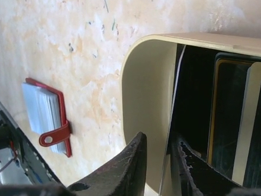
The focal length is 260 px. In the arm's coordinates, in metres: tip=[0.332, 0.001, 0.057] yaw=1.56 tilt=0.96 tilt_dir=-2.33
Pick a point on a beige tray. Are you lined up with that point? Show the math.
Beige tray: at (144, 82)
Going straight down, the gripper lands at: (206, 118)
Offset right in the picture: about -0.030 m
Offset up in the picture: about 0.026 m
Picture right, in the arm's axes = (cos(yaw), sin(yaw)) = (cos(1.56), sin(1.56)) = (0.011, 1.000)
Picture up, in the arm's axes = (-sin(yaw), cos(yaw)) = (-1.000, 0.011)
Move = offset right * picture right + offset up * picture up = -0.030 * (0.011, 1.000) + 0.026 * (-1.000, 0.011) = (-0.026, -0.030) m
New position = tip + move = (0.332, 0.001) + (-0.026, -0.030) = (0.306, -0.029) m
Distance to move = sqrt((-0.026)^2 + (-0.030)^2) = 0.040 m
Lined up (within 0.02 m)? 0.040 >= 0.02, so no
